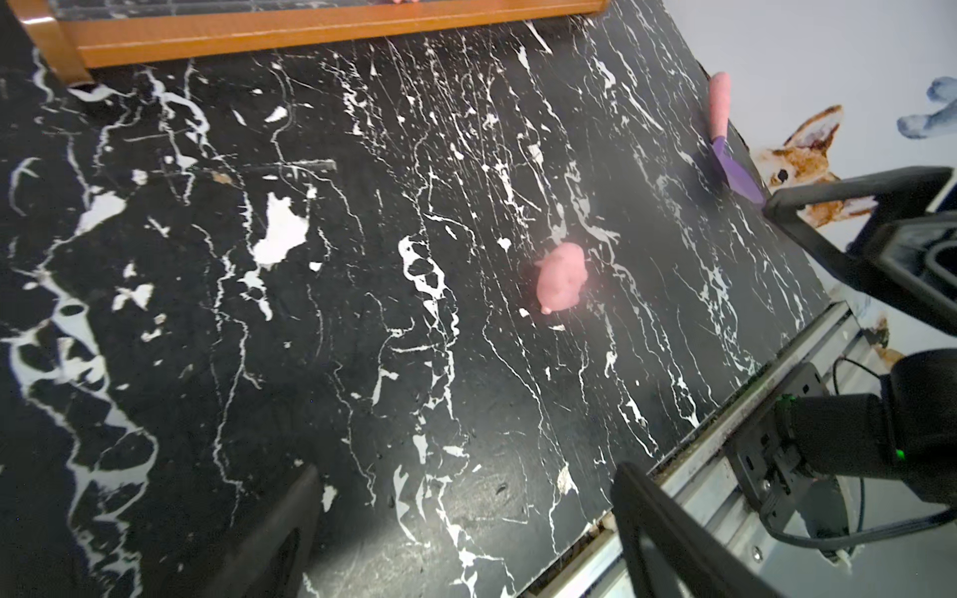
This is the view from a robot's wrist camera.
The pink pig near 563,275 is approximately 3.5 centimetres in width.
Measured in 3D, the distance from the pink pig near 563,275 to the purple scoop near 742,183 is 34.9 centimetres.
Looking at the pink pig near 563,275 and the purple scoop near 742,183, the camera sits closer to the pink pig.
